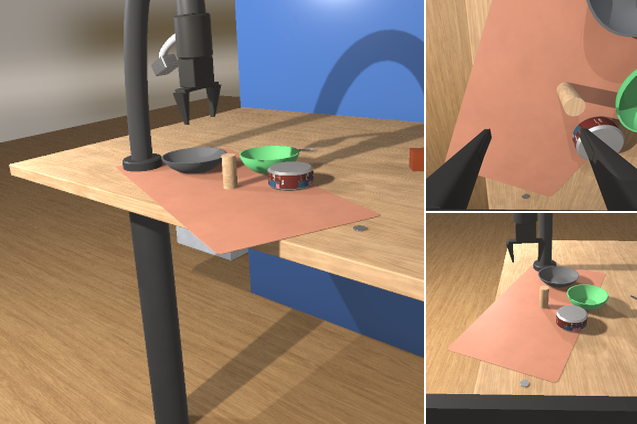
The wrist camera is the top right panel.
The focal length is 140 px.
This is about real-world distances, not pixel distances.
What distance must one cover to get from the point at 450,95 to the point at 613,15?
1.097 m

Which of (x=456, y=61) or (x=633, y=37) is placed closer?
(x=633, y=37)

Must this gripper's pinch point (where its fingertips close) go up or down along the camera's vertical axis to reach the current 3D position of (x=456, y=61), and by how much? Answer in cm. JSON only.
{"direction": "up", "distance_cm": 31.0}

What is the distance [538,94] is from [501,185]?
10.59 inches

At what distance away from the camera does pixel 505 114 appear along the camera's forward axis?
259mm

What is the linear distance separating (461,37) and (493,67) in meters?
0.807

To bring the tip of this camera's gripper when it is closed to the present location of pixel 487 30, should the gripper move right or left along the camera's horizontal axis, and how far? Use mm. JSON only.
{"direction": "left", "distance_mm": 64}

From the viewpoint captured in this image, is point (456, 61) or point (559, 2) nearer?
point (559, 2)

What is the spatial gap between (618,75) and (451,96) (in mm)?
1084

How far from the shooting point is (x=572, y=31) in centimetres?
19.6

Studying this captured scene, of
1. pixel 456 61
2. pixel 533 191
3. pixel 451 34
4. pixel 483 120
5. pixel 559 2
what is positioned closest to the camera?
pixel 559 2

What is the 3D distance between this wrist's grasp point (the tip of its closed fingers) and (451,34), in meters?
0.989

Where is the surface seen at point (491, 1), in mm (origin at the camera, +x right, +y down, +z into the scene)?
(-52, -136, 181)

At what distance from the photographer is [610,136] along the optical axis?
23.7 cm

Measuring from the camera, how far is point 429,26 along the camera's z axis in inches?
32.30

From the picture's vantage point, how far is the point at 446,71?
94.1 centimetres

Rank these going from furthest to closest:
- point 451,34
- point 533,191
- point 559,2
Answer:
1. point 451,34
2. point 533,191
3. point 559,2

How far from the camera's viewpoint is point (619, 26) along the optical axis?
174 millimetres

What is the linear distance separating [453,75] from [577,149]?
3.198 feet

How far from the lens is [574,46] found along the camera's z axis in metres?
0.204

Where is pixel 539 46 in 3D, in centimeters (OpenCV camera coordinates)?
(1.1, -8.7, 20.5)

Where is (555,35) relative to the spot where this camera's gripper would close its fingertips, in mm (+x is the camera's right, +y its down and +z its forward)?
(32, -121, 93)

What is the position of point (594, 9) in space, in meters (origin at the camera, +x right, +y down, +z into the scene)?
(0.073, -0.111, 0.162)

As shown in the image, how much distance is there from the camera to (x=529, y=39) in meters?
0.201

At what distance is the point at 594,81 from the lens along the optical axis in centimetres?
22.9

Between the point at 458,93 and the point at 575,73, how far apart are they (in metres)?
0.991
